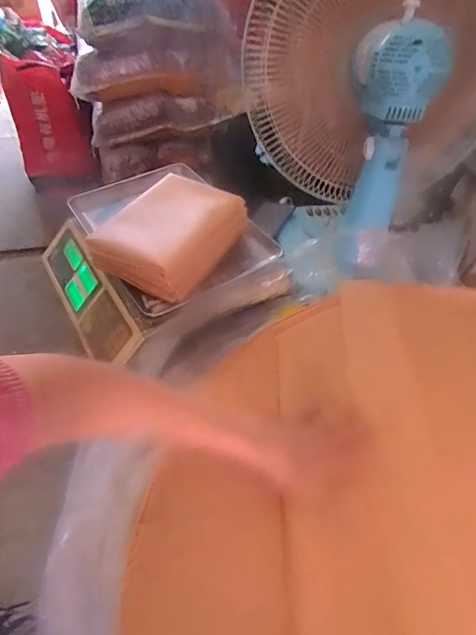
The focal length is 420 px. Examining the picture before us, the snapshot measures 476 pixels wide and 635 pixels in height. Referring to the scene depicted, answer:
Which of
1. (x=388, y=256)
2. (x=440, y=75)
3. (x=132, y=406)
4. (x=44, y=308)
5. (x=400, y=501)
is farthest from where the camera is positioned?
(x=44, y=308)

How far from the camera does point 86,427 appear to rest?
0.395 metres

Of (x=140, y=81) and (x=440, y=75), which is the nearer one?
(x=440, y=75)

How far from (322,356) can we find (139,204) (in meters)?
0.352

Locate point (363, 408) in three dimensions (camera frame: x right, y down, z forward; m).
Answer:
(0.161, 0.116, 0.539)

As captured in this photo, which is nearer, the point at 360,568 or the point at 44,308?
the point at 360,568

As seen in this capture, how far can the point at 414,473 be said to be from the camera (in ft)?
1.544

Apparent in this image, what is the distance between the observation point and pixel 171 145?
4.939 feet

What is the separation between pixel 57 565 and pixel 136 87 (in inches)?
54.04

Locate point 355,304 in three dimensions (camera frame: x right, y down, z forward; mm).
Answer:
(177, -20, 631)

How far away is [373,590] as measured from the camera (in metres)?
0.413

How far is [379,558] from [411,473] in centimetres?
9.7

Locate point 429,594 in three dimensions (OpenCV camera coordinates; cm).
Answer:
(18.6, 26.9, 40.7)

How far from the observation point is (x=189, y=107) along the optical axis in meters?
1.428

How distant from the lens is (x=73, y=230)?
742 millimetres

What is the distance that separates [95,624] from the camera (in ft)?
1.399

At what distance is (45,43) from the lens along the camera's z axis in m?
1.491

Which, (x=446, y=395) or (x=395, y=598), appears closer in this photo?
(x=395, y=598)

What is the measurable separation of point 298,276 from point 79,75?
3.767 ft

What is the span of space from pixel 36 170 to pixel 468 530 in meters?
1.768

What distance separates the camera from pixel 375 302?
0.630m

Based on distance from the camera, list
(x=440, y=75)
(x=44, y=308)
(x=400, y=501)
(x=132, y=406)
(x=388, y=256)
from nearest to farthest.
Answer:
(x=132, y=406) → (x=400, y=501) → (x=440, y=75) → (x=388, y=256) → (x=44, y=308)

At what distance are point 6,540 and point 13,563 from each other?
0.048m
